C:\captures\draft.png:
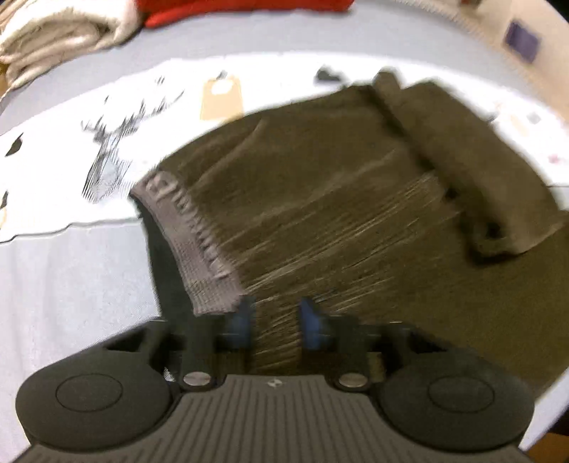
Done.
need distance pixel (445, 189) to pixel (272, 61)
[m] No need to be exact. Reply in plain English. Best guess: 0.35 metres.
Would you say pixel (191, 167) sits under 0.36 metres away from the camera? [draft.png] yes
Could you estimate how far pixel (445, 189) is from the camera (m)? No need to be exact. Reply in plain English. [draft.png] It's roughly 0.24 metres from the lens.
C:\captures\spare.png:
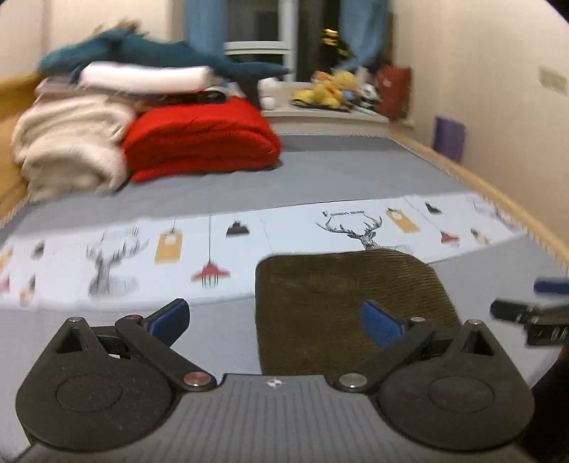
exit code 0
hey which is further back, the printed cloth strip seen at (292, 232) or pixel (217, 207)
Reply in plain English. Pixel (217, 207) is further.
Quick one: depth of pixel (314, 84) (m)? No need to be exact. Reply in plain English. Its depth is about 1.65 metres.
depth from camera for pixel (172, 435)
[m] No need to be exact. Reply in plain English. 0.04 metres, roughly.
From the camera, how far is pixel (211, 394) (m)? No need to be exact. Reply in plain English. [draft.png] Pixel (211, 394) sits about 0.05 metres away.
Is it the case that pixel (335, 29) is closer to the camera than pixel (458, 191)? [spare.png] no
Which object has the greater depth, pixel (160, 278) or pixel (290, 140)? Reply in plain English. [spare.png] The more distant is pixel (290, 140).
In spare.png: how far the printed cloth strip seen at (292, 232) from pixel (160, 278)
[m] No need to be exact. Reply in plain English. Around 0.32 metres.
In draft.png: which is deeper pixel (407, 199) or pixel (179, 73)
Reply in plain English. The farther one is pixel (179, 73).
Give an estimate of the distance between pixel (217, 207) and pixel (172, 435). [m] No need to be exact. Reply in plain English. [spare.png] That's roughly 0.73 metres.
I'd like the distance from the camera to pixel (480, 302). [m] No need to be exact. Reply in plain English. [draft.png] Looks like 0.19 metres.
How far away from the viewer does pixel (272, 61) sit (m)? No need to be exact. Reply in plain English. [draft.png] The camera is 0.39 metres from pixel (272, 61).
